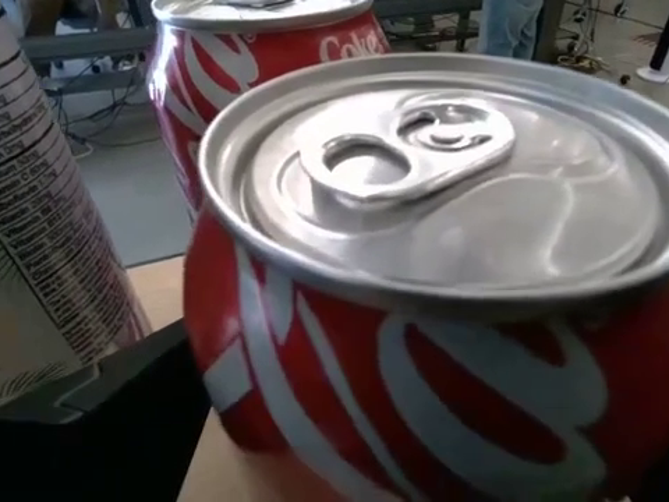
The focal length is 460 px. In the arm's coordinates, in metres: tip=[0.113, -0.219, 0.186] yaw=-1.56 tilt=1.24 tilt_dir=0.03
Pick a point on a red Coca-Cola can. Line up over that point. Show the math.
Red Coca-Cola can: pixel (453, 314)
Where the gripper would land: (401, 327)
Offset right in the picture ≈ 0.003 m
Offset up in the picture ≈ -0.035 m, after correcting for the viewing angle (in raw pixels, the point is above the landing spot)
Picture right, in the arm's axes = (cos(yaw), sin(yaw)) = (cos(-1.56), sin(-1.56)) = (0.011, -1.000)
Picture up, in the arm's axes = (-sin(yaw), cos(yaw)) = (1.000, 0.011)
Move = offset right * picture right + offset up * picture up = 0.003 * (0.011, -1.000) + (-0.035) * (1.000, 0.011) = (-0.035, -0.003) m
Goal = tip + move = (0.113, -0.219) + (-0.035, -0.003) = (0.078, -0.222) m
Distance to move = sqrt((-0.035)^2 + (-0.003)^2) = 0.035 m
Lined up before the move (within 0.02 m)? 0.035 >= 0.02, so no
